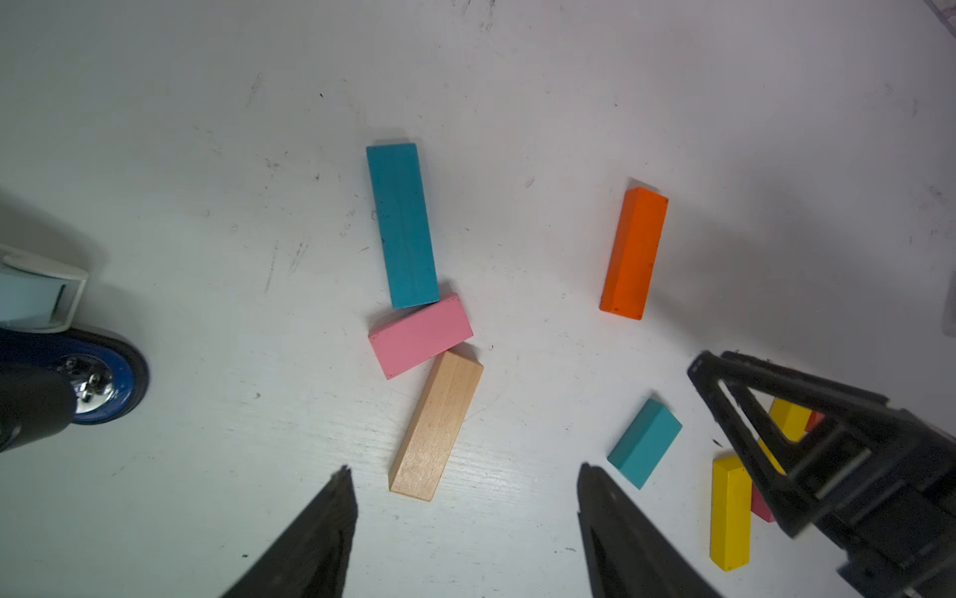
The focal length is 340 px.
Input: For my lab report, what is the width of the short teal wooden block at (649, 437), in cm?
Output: 3.3
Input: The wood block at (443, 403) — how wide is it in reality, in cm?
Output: 3.1
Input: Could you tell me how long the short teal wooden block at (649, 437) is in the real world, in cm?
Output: 6.0
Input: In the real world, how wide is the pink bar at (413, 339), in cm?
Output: 2.8
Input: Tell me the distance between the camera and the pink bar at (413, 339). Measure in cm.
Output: 20.4
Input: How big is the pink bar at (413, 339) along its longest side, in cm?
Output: 5.8
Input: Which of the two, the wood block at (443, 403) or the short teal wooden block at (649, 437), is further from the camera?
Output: short teal wooden block
